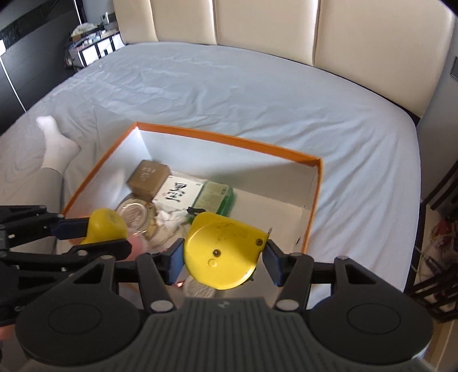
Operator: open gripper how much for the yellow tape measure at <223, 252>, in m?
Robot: 0.046
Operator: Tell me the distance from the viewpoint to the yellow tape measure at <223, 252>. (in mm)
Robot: 125
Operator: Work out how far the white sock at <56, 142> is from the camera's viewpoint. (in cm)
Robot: 43.7
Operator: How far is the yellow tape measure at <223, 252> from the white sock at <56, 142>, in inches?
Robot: 23.0
